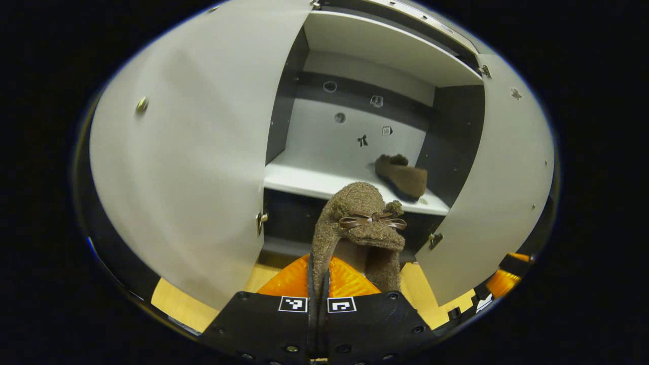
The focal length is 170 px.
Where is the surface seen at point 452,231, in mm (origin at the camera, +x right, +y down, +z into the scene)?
(300, 123, 274)

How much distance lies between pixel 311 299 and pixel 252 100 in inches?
9.01

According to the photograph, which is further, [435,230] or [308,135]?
[308,135]

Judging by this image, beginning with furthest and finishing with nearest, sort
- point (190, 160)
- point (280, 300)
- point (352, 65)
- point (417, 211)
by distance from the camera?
point (352, 65) → point (417, 211) → point (190, 160) → point (280, 300)

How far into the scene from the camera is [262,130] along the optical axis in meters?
0.230

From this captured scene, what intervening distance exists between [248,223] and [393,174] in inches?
12.68

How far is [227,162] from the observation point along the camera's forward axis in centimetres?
15.5

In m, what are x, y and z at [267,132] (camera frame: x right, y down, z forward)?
(-0.094, -0.102, 0.252)

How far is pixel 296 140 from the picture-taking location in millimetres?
501

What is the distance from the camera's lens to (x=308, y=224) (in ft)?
1.454

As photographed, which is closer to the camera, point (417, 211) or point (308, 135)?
point (417, 211)

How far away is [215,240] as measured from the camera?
0.483ft

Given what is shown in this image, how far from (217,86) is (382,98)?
0.498 m

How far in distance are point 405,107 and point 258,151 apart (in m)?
0.497

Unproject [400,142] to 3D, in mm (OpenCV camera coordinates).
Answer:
(270, -166, 501)

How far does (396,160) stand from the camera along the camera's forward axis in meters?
0.372

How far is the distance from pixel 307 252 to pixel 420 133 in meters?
0.563

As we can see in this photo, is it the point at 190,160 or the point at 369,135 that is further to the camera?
the point at 369,135

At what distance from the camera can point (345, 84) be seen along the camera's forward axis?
0.415m

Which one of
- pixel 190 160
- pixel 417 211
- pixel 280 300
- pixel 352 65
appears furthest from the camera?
pixel 352 65

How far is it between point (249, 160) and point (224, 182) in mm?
66

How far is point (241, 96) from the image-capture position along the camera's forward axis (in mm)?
136

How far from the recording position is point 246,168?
0.679 ft
